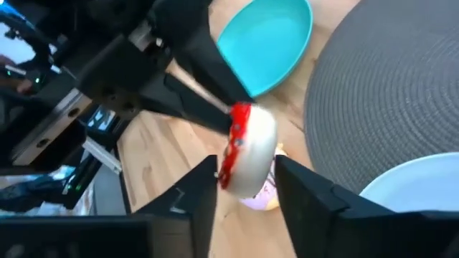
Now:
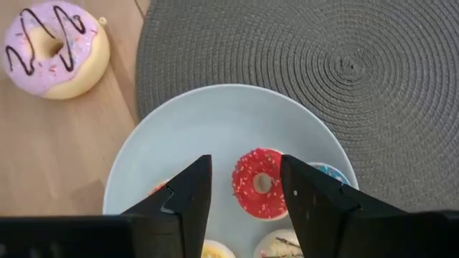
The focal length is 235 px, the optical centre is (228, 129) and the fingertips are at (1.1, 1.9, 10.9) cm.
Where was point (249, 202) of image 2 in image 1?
out of view
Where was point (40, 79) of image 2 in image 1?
[261, 198]
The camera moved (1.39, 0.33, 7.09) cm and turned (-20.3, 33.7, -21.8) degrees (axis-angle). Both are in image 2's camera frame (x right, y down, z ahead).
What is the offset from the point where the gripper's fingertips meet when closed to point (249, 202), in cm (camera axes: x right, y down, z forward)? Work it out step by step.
Same point in image 1: out of view, so can't triangulate
Depth ≈ 15.8 cm
Right of the camera = (x - centre x) · depth / focal length = (249 - 228) · 15.8 / 235 = 1.4 cm
Down from the camera = (y - centre y) · depth / focal length = (202 - 129) · 15.8 / 235 = 4.9 cm
From the fingertips = (right, down, depth) - fingertips = (1.4, 4.9, 15.8) - (1.1, 1.9, 10.9) = (0.3, 3.0, 4.9) cm
Would the fingertips close on that exact spot? no
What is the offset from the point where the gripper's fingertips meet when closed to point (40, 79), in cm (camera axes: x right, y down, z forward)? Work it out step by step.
Same point in image 1: (261, 198)
Lens distortion: small
Corrected for the turn = (261, 198) rotated by (20.3, -33.7, 21.8) degrees = (104, 95)
Disparity in x = 104 - 40 = 64 px
Pixels from centre = 104 - 228 = -124 px
Depth = (focal length · move right - pixels from centre · move ahead) / disparity = (235 · 1.39 - (-124) · 7.09) / 64 = (326.65 - (-879.16)) / 64 = 1205.81 / 64 = 18.8 cm
Right of the camera ≈ -15.2 cm
Down from the camera ≈ -4.1 cm
From the fingertips = (right, down, depth) - fingertips = (-15.2, -4.1, 18.8) - (1.1, 1.9, 10.9) = (-16.3, -6.0, 7.9) cm
Would the fingertips close on that exact spot? no
